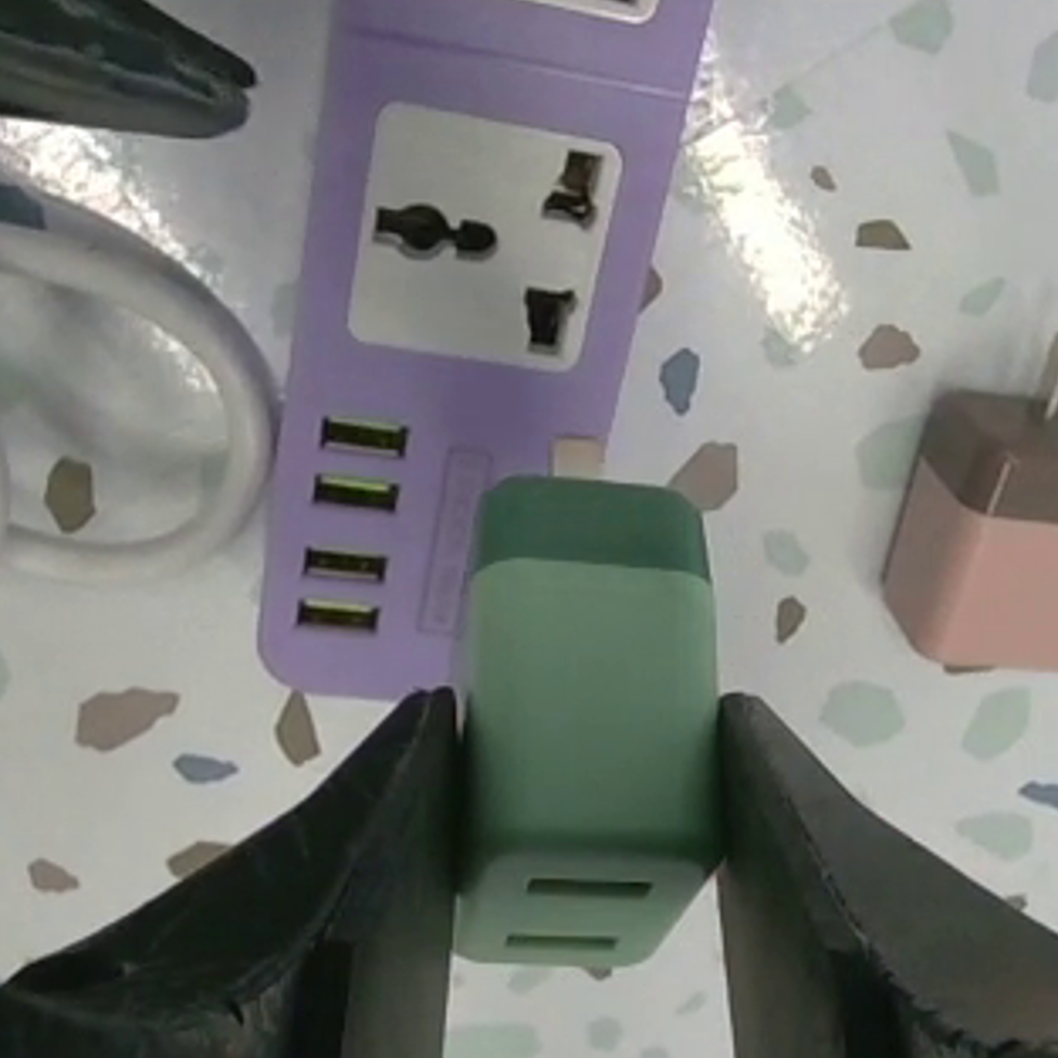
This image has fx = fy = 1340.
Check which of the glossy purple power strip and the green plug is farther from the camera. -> glossy purple power strip
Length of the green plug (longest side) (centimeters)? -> 5.5
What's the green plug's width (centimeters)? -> 2.5
